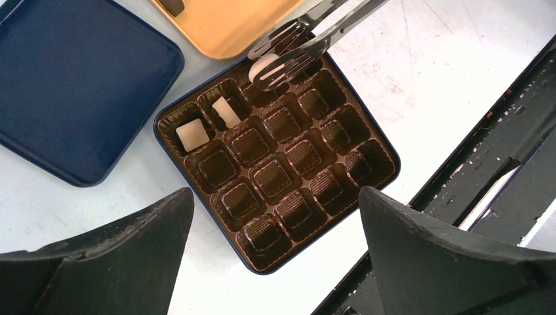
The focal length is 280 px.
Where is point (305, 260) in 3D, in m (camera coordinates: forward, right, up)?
(0.321, 0.029, -0.117)

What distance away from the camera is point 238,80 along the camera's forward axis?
283 mm

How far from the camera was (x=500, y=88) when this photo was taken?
365 mm

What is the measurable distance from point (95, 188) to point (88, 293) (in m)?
0.279

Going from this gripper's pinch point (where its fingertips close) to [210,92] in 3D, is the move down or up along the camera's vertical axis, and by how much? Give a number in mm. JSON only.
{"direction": "up", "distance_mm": 82}

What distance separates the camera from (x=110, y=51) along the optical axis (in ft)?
1.023

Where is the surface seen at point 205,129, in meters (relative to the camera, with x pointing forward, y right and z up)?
(0.302, -0.080, 0.031)

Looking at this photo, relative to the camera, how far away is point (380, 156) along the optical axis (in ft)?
0.970

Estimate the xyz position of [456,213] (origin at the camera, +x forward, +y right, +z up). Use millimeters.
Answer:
(343, 217, -68)

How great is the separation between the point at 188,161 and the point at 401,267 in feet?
0.719

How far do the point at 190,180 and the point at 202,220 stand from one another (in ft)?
0.233

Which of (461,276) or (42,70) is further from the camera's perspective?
(42,70)

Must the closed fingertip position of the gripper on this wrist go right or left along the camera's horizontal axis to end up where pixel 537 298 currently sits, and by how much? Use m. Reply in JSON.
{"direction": "right", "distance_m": 0.049}

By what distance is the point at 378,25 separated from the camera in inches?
13.87

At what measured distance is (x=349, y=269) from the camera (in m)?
0.326

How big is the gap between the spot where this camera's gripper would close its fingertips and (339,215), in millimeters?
143

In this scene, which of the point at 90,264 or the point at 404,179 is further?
the point at 404,179

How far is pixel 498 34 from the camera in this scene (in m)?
0.371

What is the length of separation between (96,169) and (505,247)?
1.126 ft

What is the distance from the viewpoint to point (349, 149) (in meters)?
0.295

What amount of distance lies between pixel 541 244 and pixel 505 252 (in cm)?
40.8

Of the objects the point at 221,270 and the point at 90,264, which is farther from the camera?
the point at 221,270

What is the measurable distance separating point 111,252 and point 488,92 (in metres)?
0.442

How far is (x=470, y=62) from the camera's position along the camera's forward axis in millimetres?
363

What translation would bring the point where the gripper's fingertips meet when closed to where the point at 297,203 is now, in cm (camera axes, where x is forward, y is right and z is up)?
(16.8, 2.2, -3.4)
